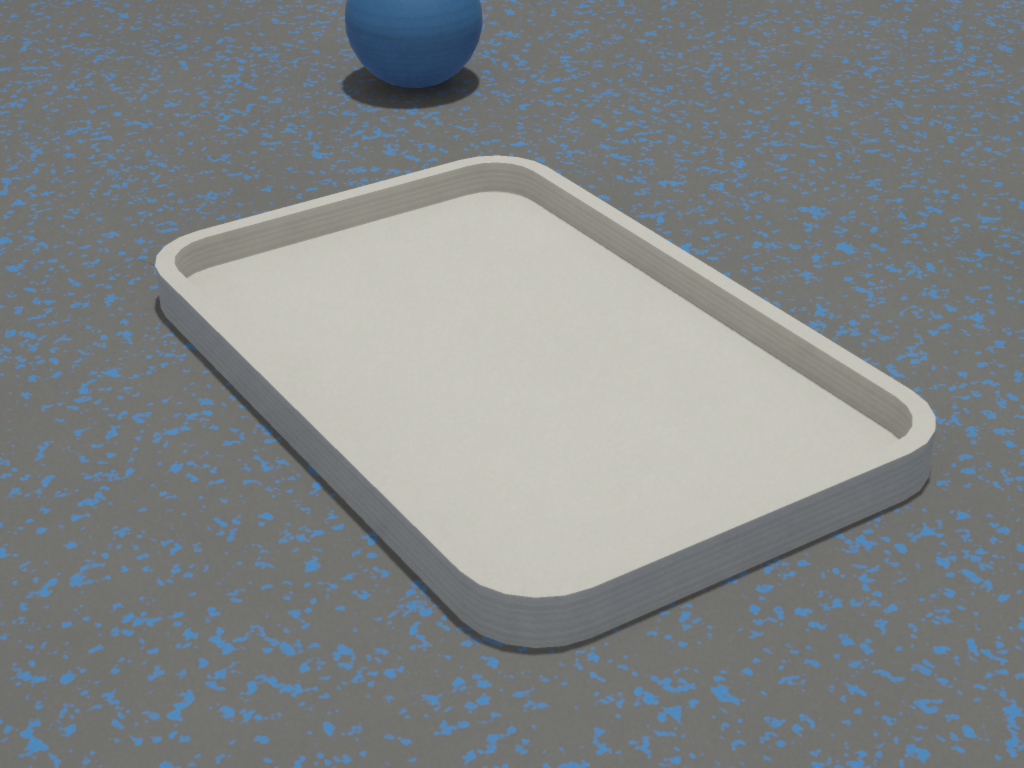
Q: Which is nearer in depth, the tray located at (540,393) or pixel (435,1)?
A: the tray located at (540,393)
Q: How far does the camera sit from pixel (752,541)?
A: 32.0 cm
Q: Which would the camera see as farther away: pixel (616,314) or pixel (420,41)?
A: pixel (420,41)
